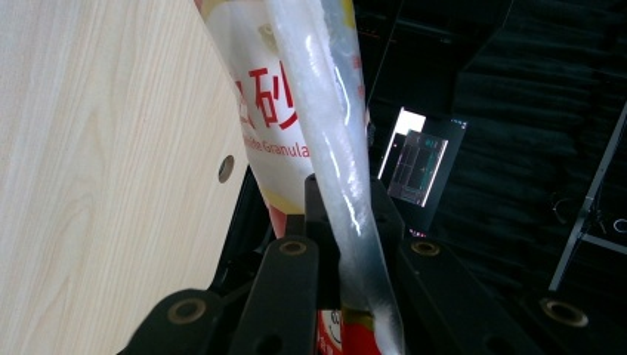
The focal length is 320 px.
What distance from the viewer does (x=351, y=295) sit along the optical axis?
7.8 centimetres

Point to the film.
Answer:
(333, 148)

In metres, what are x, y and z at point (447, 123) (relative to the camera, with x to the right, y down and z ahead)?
(0.638, -0.255, 1.522)

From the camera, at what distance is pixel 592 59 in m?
1.616

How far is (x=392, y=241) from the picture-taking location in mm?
80

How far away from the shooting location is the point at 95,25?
0.245 meters

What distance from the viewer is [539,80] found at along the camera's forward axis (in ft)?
5.486

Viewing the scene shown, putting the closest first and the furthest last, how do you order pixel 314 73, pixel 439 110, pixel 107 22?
pixel 314 73 < pixel 107 22 < pixel 439 110

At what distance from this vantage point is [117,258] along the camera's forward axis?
1.157ft

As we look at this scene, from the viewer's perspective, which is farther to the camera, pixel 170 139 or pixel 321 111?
pixel 170 139

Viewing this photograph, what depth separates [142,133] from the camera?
1.078 feet

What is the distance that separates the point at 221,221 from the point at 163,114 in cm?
27.8

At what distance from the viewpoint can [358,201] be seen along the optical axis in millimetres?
76

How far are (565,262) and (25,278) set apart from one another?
2.141m

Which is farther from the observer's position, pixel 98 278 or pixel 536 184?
pixel 536 184

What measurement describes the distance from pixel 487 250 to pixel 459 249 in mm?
147

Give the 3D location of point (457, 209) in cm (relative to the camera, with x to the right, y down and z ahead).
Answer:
(80.9, 18.0, 179.2)

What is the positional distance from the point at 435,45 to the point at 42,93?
6.015ft
